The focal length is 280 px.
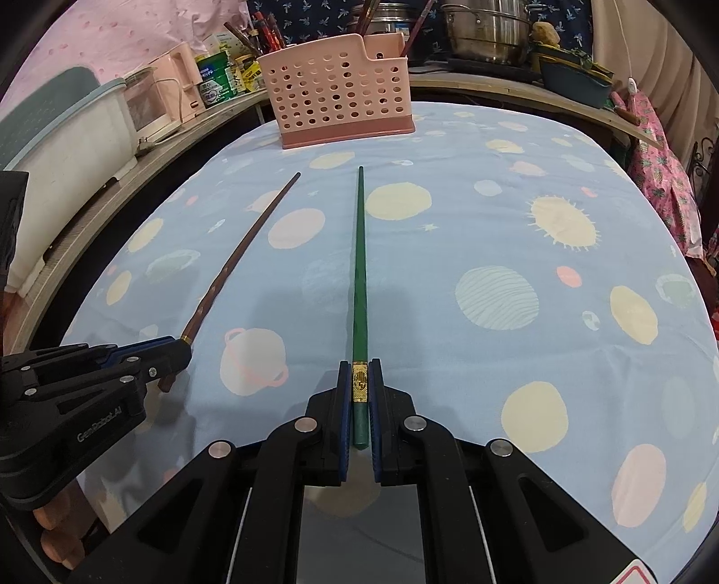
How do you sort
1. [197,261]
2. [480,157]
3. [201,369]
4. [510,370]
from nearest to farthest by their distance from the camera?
[510,370] < [201,369] < [197,261] < [480,157]

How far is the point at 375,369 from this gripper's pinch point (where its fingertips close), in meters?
0.020

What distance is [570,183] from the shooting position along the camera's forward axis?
0.206 metres

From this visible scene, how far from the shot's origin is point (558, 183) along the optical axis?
0.205 meters

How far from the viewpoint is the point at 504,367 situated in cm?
11.9

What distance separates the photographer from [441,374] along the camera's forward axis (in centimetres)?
12.4

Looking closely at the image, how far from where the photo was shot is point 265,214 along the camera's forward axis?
9.05 inches

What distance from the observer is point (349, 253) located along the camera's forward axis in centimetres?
18.3

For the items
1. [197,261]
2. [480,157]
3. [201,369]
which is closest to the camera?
[201,369]

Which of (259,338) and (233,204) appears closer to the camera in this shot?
(259,338)

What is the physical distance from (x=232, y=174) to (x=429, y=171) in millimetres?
256

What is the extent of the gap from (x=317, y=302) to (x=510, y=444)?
12.6 cm

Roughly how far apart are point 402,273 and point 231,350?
0.370ft

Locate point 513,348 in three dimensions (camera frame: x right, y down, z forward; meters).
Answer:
(0.076, 0.024, 0.124)

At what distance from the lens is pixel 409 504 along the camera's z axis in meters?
0.091

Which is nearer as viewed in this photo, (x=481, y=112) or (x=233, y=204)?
(x=233, y=204)

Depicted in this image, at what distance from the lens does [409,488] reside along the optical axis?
95 millimetres

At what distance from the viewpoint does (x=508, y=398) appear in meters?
0.110

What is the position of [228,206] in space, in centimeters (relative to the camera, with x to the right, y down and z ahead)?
(-14.2, -10.1, 26.0)

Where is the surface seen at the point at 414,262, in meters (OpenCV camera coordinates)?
(0.033, -0.025, 0.170)

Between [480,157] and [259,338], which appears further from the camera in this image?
[480,157]

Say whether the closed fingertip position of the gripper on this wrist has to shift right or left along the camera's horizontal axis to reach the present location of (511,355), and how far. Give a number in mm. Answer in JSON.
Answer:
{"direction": "right", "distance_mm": 73}

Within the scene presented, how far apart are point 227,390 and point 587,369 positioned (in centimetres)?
19.4

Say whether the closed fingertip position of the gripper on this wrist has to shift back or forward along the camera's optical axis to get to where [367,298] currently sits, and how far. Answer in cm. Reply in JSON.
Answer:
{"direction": "forward", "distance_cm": 2.9}

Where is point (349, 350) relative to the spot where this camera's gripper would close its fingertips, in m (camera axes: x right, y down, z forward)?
(-0.007, -0.012, 0.011)

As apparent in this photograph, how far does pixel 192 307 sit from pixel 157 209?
0.268 m

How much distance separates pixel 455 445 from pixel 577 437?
3.21 inches
